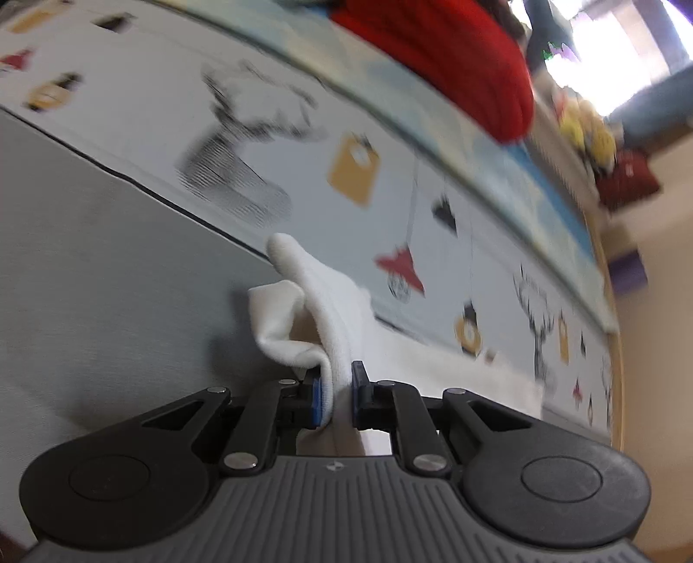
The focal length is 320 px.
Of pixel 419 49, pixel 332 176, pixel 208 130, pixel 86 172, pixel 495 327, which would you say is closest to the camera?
pixel 86 172

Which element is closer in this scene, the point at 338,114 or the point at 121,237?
the point at 121,237

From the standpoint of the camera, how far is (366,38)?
565mm

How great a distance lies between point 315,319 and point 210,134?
10.12 inches

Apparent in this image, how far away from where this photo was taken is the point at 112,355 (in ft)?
0.620

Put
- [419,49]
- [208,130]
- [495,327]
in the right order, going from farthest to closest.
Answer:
[419,49] → [495,327] → [208,130]

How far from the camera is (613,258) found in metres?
1.180

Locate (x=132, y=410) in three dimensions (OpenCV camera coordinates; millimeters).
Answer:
(-147, 85, 184)

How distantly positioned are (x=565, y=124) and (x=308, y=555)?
5.085 feet

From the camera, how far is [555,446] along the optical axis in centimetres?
5.7

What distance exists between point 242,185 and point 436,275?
267 mm

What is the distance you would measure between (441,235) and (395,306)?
165 mm

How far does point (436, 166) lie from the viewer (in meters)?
0.527

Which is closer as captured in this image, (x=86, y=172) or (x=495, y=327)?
(x=86, y=172)

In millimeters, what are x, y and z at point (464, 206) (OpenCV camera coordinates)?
(221, -148, 531)

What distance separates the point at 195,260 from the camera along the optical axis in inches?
9.84

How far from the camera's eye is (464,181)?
1.831 feet

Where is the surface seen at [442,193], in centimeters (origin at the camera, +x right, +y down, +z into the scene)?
(17.2, -16.1, 50.4)

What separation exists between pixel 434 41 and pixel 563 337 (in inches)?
29.11

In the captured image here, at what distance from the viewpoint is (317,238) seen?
1.075 ft

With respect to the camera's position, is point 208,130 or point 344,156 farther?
point 344,156

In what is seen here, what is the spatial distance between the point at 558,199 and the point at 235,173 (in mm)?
1178

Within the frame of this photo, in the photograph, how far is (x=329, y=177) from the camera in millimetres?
368
